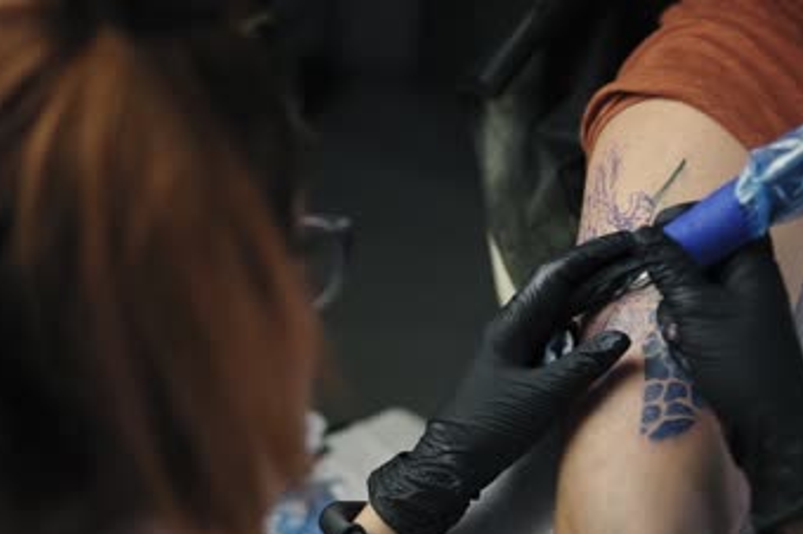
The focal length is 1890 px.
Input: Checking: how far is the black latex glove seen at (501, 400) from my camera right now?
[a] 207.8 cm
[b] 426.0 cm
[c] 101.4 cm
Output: c
